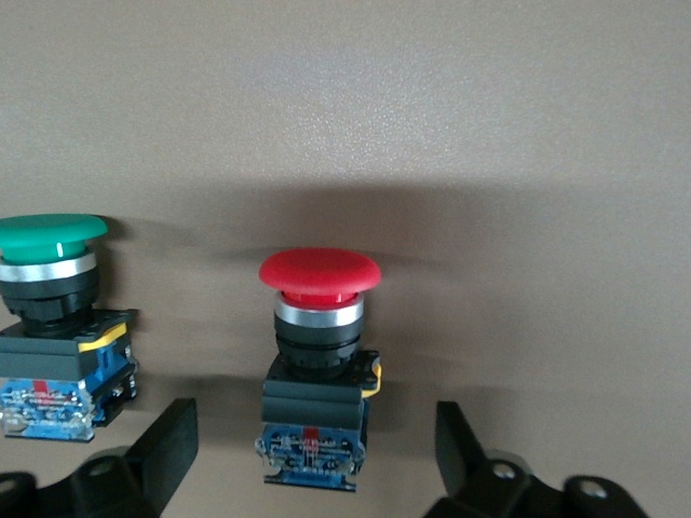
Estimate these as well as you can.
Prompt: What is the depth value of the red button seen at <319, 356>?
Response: 5.2 in

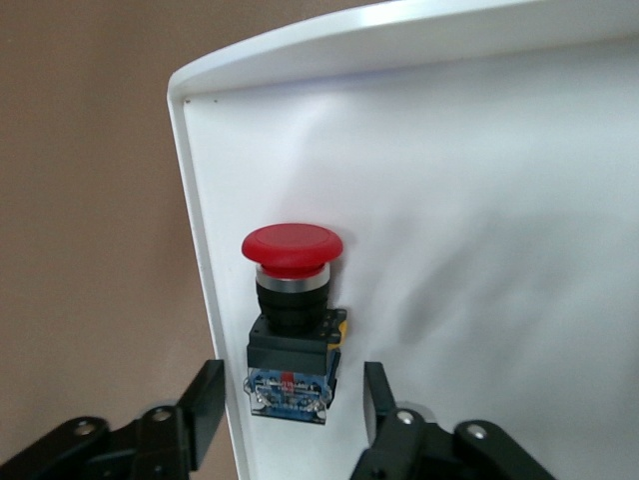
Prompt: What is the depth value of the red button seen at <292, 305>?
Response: 7.1 in

